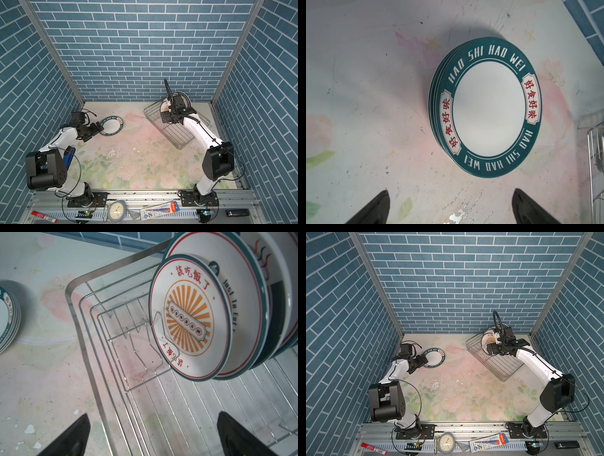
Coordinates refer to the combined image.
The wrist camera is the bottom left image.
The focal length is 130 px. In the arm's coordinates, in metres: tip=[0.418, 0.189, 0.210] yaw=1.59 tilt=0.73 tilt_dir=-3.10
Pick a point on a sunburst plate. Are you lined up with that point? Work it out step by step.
Sunburst plate: at (190, 318)
Where the gripper would land, going straight down: (152, 395)
Gap right in the picture ≈ 0.058 m
Gap up in the picture ≈ 0.111 m
Picture right, in the arm's axes = (cos(yaw), sin(yaw)) = (cos(1.59), sin(1.59)) = (-0.019, 1.000)
Picture up, in the arm's axes = (-sin(yaw), cos(yaw)) = (-1.000, -0.019)
Move = gap right × picture right + gap up × picture up = 0.058 × (-0.019, 1.000) + 0.111 × (-1.000, -0.019) = (-0.112, 0.056) m
New position = tip + move = (0.418, 0.189) + (-0.112, 0.056) = (0.306, 0.245) m
Length of the move = √((-0.112)² + 0.056²) = 0.125 m
Lined up (within 0.02 m)? 0.125 ≥ 0.02, so no
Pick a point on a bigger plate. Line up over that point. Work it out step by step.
Bigger plate: at (244, 308)
Where the gripper would land, going straight down: (152, 395)
Gap right in the picture ≈ 0.097 m
Gap up in the picture ≈ 0.093 m
Picture right, in the arm's axes = (cos(yaw), sin(yaw)) = (cos(1.59), sin(1.59)) = (-0.019, 1.000)
Picture up, in the arm's axes = (-sin(yaw), cos(yaw)) = (-1.000, -0.019)
Move = gap right × picture right + gap up × picture up = 0.097 × (-0.019, 1.000) + 0.093 × (-1.000, -0.019) = (-0.095, 0.095) m
New position = tip + move = (0.418, 0.189) + (-0.095, 0.095) = (0.323, 0.284) m
Length of the move = √((-0.095)² + 0.095²) = 0.134 m
Lined up before the move (within 0.02 m)? 0.134 ≥ 0.02, so no
